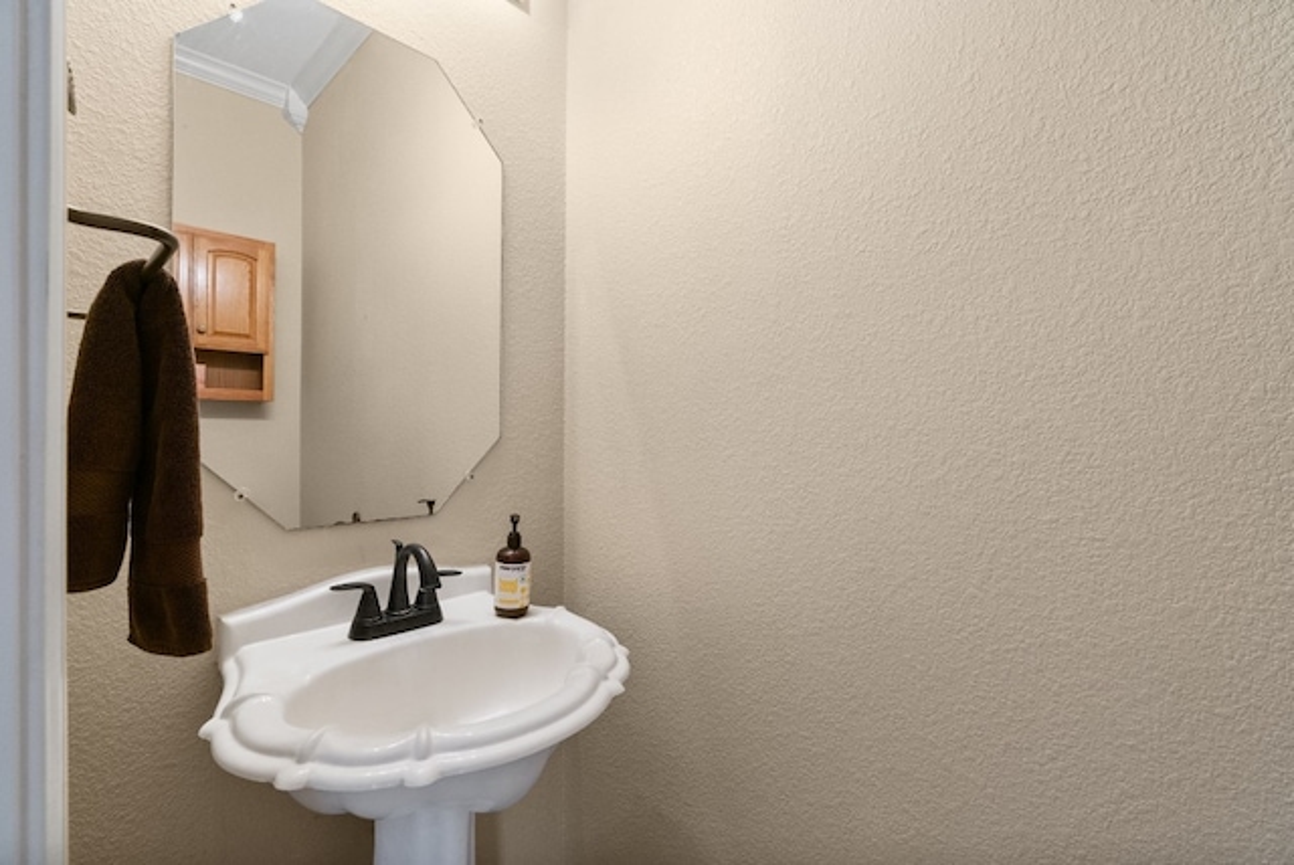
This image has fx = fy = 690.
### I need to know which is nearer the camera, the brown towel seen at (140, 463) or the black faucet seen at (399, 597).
Pretty sure it's the brown towel.

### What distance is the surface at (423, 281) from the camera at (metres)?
The camera is 1.26 metres from the surface at (423, 281).

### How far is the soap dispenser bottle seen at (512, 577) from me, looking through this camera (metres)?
That's 1.17 metres.

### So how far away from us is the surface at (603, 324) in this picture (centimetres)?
138 centimetres, roughly.

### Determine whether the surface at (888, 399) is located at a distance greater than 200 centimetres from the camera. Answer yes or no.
no

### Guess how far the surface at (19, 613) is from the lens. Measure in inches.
Close to 16 inches.

